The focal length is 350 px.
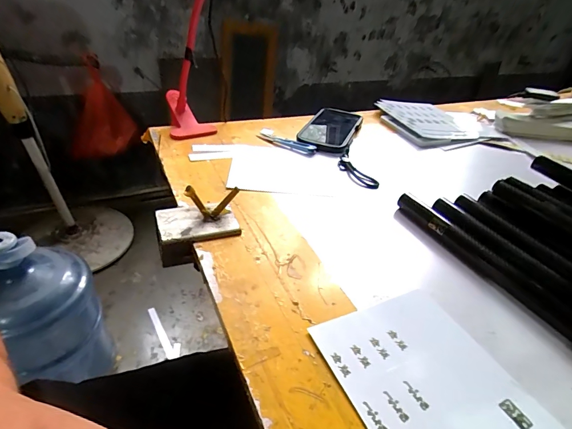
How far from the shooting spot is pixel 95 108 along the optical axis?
127.4 cm

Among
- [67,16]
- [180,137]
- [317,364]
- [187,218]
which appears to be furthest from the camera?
[67,16]

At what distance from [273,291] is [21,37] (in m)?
1.278

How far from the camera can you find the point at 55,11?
44.75 inches

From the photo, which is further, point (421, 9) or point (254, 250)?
point (421, 9)

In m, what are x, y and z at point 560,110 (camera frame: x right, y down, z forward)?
(0.542, -0.205, 0.700)

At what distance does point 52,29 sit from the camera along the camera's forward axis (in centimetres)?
114.0

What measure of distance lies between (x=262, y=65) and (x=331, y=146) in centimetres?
100.5

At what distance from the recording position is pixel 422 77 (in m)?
1.932

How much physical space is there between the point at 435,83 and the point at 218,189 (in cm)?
189.5

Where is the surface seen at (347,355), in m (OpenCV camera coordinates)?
(0.048, 0.109, 0.274)

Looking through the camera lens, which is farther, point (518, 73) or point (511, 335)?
point (518, 73)

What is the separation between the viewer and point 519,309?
329mm

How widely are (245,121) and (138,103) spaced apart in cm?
105.2

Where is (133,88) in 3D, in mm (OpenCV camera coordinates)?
(-580, -478, 1345)

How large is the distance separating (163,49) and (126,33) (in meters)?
0.133

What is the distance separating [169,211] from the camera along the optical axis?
1.255 ft

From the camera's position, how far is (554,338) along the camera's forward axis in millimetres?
306

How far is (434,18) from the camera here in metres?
1.774

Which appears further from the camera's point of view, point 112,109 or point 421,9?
point 421,9

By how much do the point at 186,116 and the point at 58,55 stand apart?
2.898ft

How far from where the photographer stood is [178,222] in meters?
0.371

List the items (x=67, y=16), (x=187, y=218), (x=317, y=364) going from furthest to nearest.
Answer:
(x=67, y=16) > (x=187, y=218) > (x=317, y=364)
